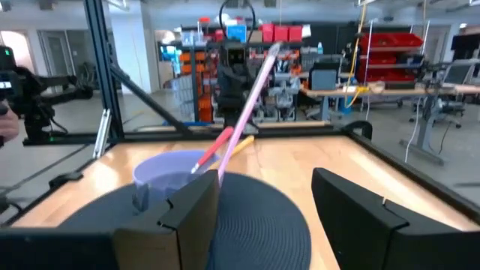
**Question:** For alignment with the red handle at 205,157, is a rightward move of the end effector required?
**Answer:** No

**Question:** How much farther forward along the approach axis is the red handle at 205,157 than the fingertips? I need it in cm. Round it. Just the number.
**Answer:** 30

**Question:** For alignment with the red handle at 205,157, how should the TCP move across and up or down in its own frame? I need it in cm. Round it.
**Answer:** left by 7 and down by 13

